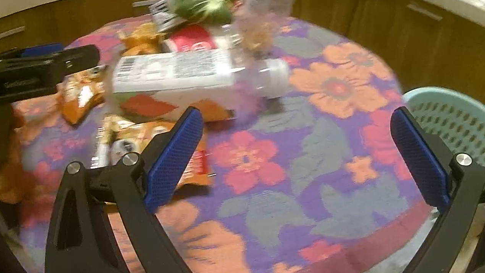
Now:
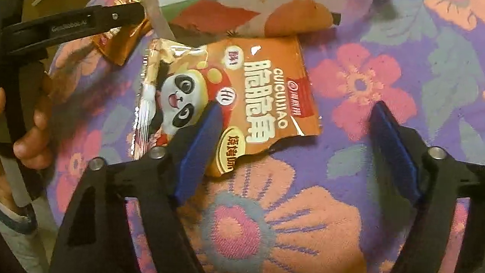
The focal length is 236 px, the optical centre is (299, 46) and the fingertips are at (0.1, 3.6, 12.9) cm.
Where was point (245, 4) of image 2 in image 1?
[168, 100]
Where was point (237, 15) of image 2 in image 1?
[163, 106]
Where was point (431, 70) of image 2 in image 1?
[302, 150]
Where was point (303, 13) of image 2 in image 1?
[206, 109]
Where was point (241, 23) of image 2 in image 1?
[165, 112]
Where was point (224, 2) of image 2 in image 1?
[155, 97]
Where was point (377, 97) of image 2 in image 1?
[257, 167]
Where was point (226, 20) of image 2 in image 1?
[156, 109]
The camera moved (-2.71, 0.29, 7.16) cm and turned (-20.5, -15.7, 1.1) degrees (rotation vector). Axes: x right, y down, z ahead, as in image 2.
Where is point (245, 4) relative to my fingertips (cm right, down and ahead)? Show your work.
Match in image 1: (168, 100)
Lens distortion: too large to triangulate
Estimated depth ≈ 12.9 cm
Right of the camera = (x - centre x) * depth / focal length = (245 - 299) * 12.9 / 236 = -3.0 cm
Down from the camera = (y - centre y) * depth / focal length = (4 - 46) * 12.9 / 236 = -2.3 cm
From the fingertips = (right, down, depth) - fingertips = (-3.0, -2.3, 12.9) - (0.1, 3.6, 12.9) = (-3.1, -5.9, 0.0) cm
If I closed now, would that point be between the fingertips? no
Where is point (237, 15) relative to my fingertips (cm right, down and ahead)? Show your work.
Match in image 1: (163, 106)
Lens distortion: too large to triangulate
Estimated depth ≈ 13.3 cm
Right of the camera = (x - centre x) * depth / focal length = (237 - 299) * 13.3 / 236 = -3.5 cm
Down from the camera = (y - centre y) * depth / focal length = (15 - 46) * 13.3 / 236 = -1.7 cm
From the fingertips = (right, down, depth) - fingertips = (-3.5, -1.7, 13.3) - (0.1, 3.6, 12.9) = (-3.6, -5.3, 0.4) cm
If I closed now, would that point be between the fingertips? no
